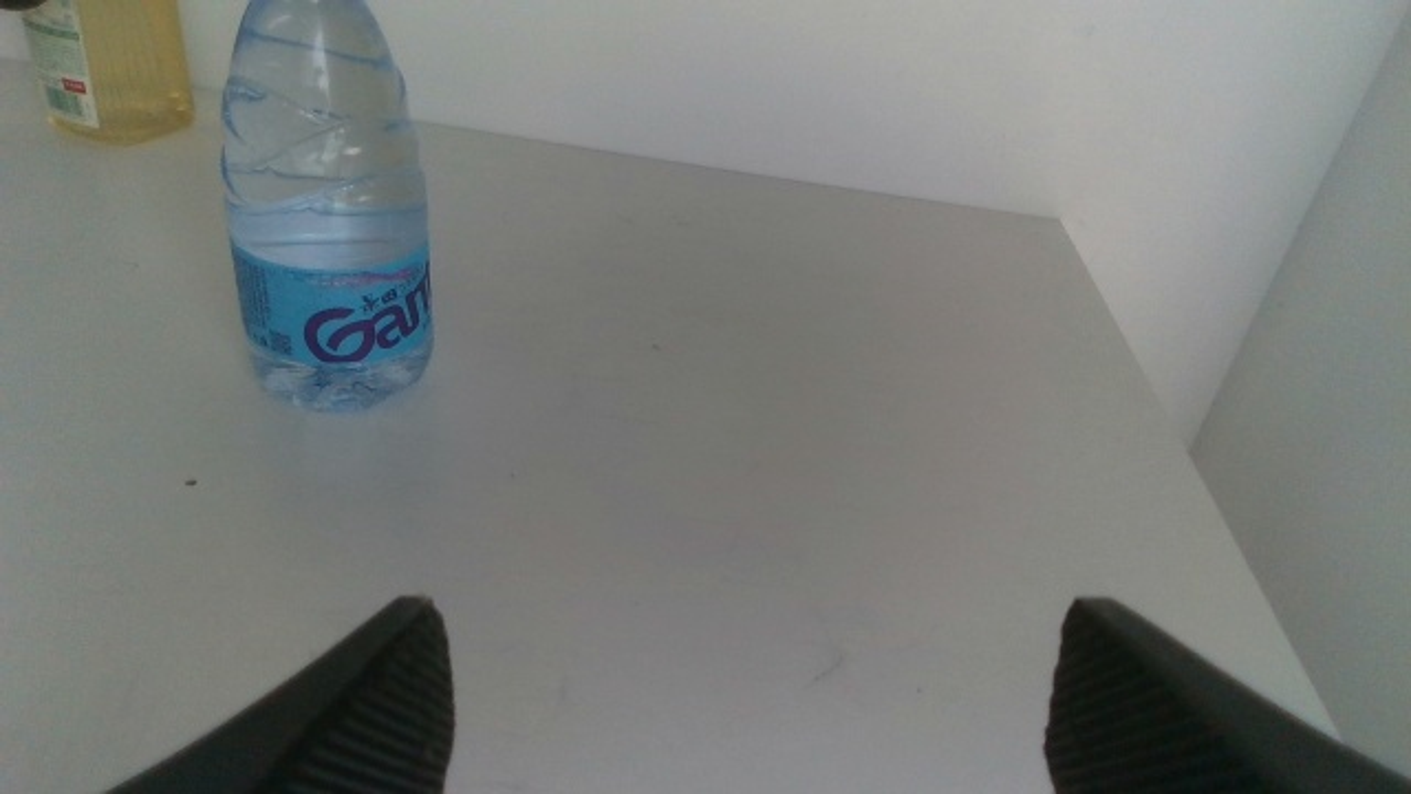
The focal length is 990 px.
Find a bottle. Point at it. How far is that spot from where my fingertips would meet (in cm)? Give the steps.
Where the fingertips would meet: pixel (752, 671), depth ~ 11.9 cm
Bottle: pixel (325, 184), depth ~ 31.8 cm
Ahead = object depth - fingertip depth = 31.8 - 11.9 = 19.9 cm
Right of the fingertips ~ -12.4 cm
Down from the fingertips ~ -10.1 cm
Total distance = sqrt(ahead**2 + right**2 + down**2) = sqrt(19.9**2 + (-12.4)**2 + (-10.1)**2) = 25.5 cm
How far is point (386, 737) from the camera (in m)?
0.097
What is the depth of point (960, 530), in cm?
36.3
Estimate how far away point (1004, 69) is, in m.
0.586
